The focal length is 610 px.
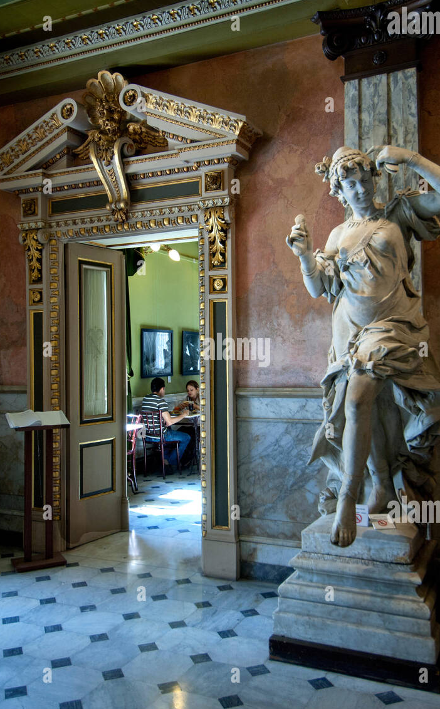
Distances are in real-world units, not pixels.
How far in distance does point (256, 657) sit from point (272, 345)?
7.05 ft

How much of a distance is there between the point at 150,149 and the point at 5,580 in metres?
3.57

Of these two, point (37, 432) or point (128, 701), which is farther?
point (37, 432)

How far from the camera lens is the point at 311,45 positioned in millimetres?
4458

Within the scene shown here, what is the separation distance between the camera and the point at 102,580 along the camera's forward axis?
4.51 meters

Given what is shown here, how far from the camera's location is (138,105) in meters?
4.84

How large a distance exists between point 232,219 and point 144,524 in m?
3.21

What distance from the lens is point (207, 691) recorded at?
289 centimetres

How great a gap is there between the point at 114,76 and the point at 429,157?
257cm

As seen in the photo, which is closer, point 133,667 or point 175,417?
point 133,667

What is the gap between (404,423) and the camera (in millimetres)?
3260

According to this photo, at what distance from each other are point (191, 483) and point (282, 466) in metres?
3.98

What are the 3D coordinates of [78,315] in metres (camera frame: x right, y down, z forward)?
(-1.28, -0.35, 5.52)

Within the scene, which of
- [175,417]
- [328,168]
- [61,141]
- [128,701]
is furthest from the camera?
[175,417]

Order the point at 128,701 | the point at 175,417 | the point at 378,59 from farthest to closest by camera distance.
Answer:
1. the point at 175,417
2. the point at 378,59
3. the point at 128,701

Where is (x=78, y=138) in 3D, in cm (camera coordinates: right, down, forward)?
(-120, -183, 527)

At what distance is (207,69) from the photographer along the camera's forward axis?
4.87 meters

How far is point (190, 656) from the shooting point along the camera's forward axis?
3.25 metres

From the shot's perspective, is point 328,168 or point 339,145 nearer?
point 328,168

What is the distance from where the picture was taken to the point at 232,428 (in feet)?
14.9

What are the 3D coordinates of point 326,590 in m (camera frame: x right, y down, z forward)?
(0.55, 1.23, 3.09)

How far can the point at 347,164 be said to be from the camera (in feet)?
10.5

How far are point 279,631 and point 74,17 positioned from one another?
4.71 metres
